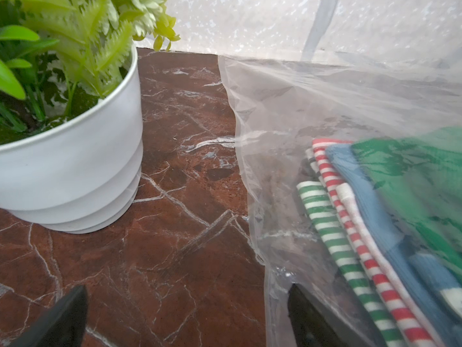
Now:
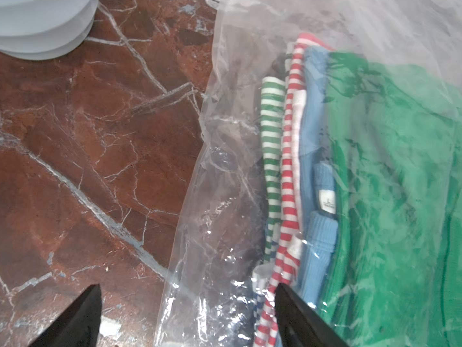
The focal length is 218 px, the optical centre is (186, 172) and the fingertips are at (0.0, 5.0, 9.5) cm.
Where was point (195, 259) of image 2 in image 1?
out of view
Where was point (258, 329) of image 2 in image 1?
out of view
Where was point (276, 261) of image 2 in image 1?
out of view
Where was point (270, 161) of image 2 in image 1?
[350, 268]
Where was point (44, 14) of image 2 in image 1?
[103, 194]
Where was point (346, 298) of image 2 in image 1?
out of view
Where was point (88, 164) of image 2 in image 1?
[145, 326]
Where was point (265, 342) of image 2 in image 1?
out of view
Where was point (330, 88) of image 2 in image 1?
[375, 173]
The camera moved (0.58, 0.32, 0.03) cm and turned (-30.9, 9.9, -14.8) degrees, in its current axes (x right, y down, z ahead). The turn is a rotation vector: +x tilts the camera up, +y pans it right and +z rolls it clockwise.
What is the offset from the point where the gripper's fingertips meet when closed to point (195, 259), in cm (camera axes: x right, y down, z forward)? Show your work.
Match in image 1: out of view, so can't triangulate
Depth ≈ 17.8 cm
Right of the camera ≈ 0.7 cm
Down from the camera ≈ 6.6 cm
From the fingertips = (right, down, depth) - fingertips = (0.7, 6.6, 17.8) - (0.0, 5.0, 9.5) = (0.7, 1.6, 8.3) cm
Between the fingers? no
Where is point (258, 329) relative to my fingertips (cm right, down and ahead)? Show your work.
Match in image 1: out of view, so can't triangulate
Depth ≈ 16.0 cm
Right of the camera ≈ 5.3 cm
Down from the camera ≈ 10.8 cm
From the fingertips = (right, down, depth) - fingertips = (5.3, 10.8, 16.0) - (0.0, 5.0, 9.5) = (5.3, 5.8, 6.5) cm
Between the fingers? no
